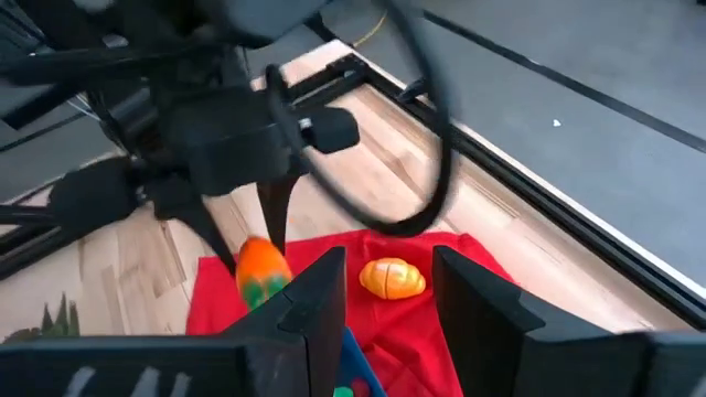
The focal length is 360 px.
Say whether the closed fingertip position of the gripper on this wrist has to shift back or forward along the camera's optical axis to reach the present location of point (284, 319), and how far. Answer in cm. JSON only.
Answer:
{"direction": "back", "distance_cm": 4.6}

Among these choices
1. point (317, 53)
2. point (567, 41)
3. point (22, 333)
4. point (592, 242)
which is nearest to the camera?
point (22, 333)

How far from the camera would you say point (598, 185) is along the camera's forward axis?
146.9 centimetres

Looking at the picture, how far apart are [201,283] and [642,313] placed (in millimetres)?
491

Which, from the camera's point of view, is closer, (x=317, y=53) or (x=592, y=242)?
(x=592, y=242)

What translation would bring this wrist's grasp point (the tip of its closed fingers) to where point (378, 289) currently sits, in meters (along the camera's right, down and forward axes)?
(0.010, 0.079, 0.277)

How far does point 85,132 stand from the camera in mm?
2262

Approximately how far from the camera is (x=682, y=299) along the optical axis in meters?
0.343

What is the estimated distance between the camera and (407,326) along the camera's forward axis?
0.373 metres

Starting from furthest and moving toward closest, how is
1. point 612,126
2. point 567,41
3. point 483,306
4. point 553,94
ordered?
point 567,41, point 553,94, point 612,126, point 483,306

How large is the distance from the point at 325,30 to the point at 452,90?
1.186 m

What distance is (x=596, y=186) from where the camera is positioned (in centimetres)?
146.7

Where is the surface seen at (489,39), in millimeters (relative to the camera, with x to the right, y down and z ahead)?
(820, -1022, 2262)

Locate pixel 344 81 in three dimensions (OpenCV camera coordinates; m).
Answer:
(-0.029, -0.219, 0.661)

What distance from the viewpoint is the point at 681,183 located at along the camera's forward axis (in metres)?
1.415

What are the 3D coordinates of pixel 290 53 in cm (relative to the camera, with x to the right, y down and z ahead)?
(-48.8, -102.2, 249.0)

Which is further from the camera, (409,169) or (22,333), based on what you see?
(409,169)

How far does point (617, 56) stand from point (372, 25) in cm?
154.0

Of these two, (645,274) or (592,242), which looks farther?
(592,242)

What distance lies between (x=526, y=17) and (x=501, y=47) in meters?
0.418

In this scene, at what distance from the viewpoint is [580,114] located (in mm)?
1733

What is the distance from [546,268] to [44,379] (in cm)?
43.2

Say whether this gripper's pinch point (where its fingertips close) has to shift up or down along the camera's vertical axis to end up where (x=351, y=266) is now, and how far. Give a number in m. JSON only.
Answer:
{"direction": "down", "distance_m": 0.061}

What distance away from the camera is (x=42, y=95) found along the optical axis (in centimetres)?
75.0

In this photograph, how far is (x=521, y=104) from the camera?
6.053 ft

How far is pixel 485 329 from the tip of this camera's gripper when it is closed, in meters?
0.043

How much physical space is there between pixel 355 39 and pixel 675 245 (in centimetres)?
211.1
